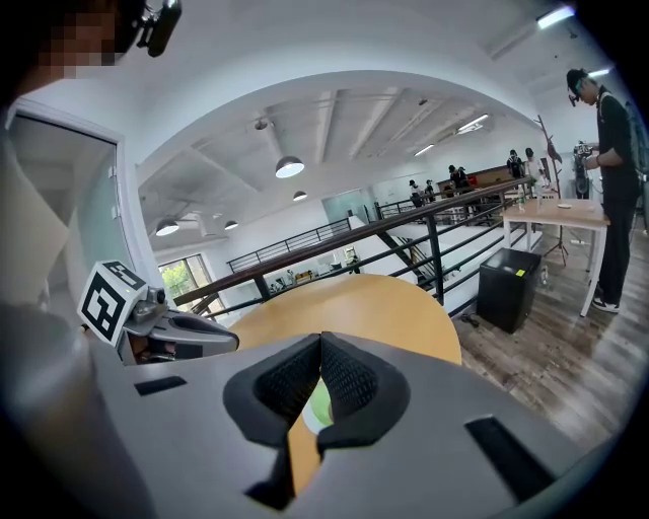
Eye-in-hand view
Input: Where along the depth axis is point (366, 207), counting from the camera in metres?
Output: about 6.90 m
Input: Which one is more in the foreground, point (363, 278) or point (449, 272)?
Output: point (363, 278)
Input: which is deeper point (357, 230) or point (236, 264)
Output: point (236, 264)
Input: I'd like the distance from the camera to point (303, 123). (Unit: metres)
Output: about 3.34 m
